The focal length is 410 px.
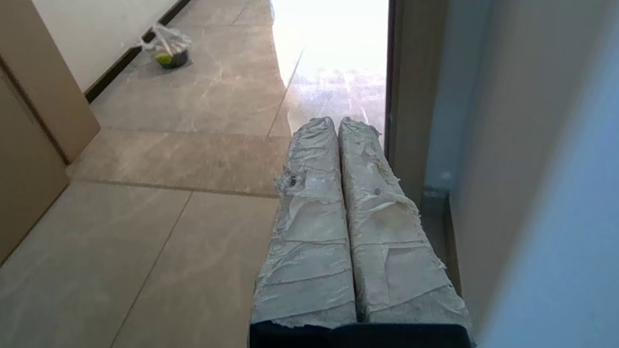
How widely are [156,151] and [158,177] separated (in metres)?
0.128

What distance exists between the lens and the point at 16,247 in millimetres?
1050

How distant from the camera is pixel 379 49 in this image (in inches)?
64.37

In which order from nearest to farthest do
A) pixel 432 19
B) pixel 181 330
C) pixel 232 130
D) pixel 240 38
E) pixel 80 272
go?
pixel 432 19 → pixel 181 330 → pixel 80 272 → pixel 232 130 → pixel 240 38

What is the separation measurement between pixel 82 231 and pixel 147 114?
1.698 ft

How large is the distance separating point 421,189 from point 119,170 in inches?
34.96

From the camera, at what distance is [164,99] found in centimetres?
151.0

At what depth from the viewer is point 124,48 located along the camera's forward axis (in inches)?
67.95

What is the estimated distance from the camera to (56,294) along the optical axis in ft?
3.087

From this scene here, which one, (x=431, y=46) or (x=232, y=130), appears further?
(x=232, y=130)

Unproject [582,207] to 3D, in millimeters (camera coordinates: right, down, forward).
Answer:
(223, 28, 338)

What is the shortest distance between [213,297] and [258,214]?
0.242 m

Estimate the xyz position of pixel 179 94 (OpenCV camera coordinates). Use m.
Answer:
(-0.495, -0.302, 1.523)

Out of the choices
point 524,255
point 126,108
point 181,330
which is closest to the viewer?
point 524,255

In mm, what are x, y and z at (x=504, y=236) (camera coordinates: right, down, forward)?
(257, 82, 549)

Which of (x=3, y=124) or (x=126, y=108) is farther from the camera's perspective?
(x=126, y=108)

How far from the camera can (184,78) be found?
5.248 feet

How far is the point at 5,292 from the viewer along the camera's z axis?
3.145 ft

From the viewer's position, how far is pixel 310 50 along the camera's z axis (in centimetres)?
167.6

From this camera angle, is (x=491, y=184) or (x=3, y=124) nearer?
(x=491, y=184)

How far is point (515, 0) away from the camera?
52.2 cm

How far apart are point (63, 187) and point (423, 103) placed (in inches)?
41.07

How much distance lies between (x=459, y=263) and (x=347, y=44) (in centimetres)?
112.4
